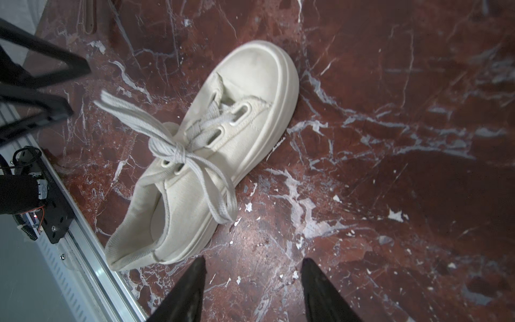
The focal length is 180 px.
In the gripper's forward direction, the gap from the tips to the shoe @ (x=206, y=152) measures 8.8 centimeters.
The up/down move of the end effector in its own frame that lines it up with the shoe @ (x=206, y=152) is 2.1 centimeters up.
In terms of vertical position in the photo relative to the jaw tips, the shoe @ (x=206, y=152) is further up.
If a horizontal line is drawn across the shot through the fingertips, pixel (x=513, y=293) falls below it.
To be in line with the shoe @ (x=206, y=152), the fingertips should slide 3.8 centimeters to the left.
